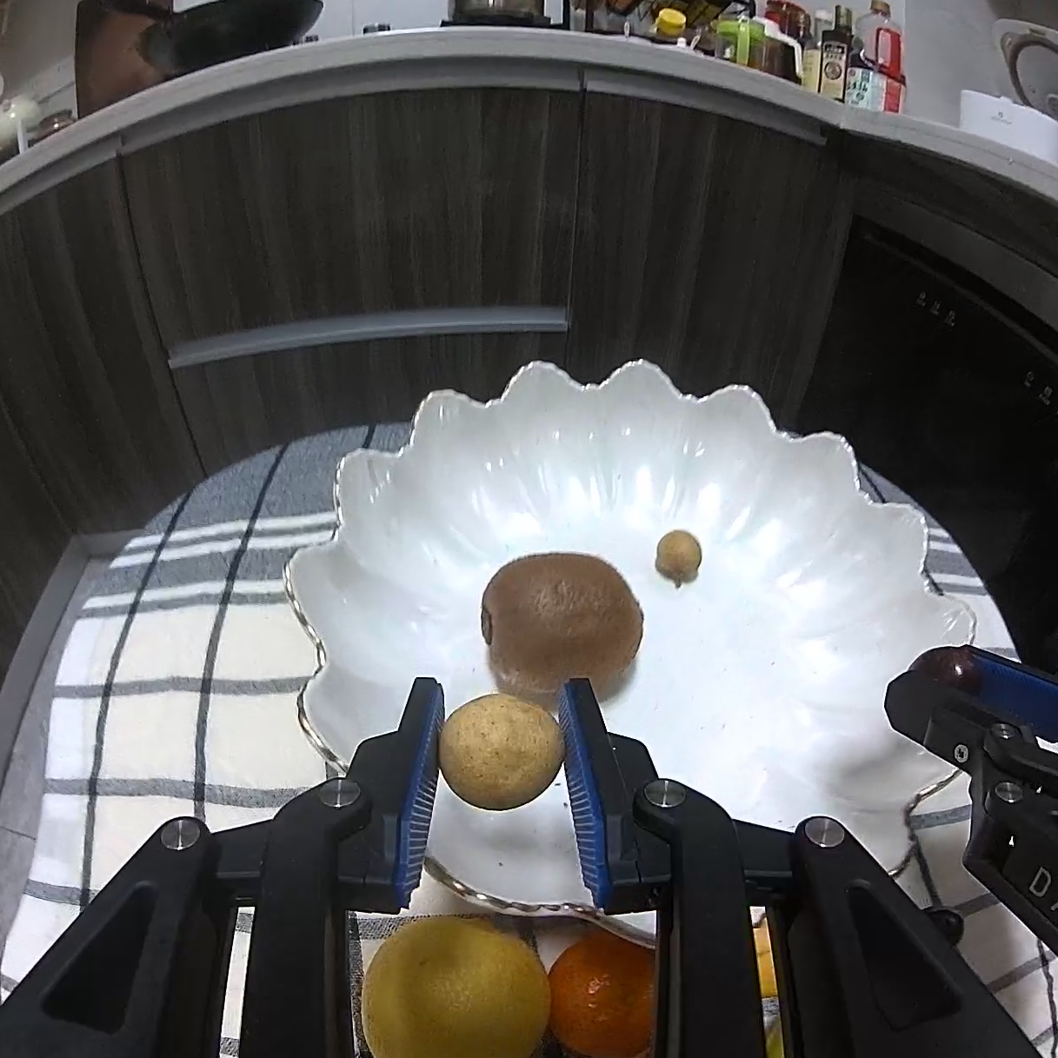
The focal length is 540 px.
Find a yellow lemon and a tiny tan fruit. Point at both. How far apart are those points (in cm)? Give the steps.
Yellow lemon: pixel (455, 1002), depth: about 10.3 cm
Tiny tan fruit: pixel (679, 556), depth: about 25.3 cm
Difference across the image: about 15.3 cm
Depth difference = 25.3 - 10.3 = 15.0 cm
Distance = sqrt(difference across the image^2 + depth difference^2) = sqrt(15.3^2 + 15.0^2) = 21.4 cm
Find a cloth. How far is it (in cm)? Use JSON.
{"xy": [160, 646], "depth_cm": 23.5}
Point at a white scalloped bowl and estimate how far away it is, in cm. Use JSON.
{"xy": [786, 524], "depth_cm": 26.4}
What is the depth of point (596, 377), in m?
0.752
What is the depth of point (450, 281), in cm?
63.4
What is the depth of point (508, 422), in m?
0.282
